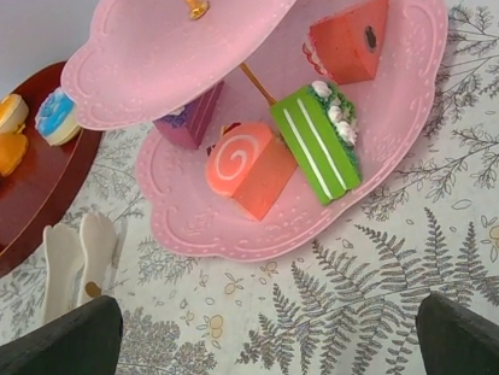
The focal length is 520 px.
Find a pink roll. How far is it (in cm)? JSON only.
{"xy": [247, 170], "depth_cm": 33.6}
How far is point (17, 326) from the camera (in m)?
0.483
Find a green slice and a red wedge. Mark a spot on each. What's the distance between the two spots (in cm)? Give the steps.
Green slice: at (316, 138), depth ≈ 31.9 cm
Red wedge: at (352, 35), depth ≈ 33.5 cm
Difference across the image ≈ 7.4 cm
Depth difference = 33.5 − 31.9 = 1.6 cm
Straight-line distance = √(difference across the image² + depth difference²) = √(7.4² + 1.6²) = 7.6 cm
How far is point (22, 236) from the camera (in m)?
0.508
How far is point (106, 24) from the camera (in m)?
0.369
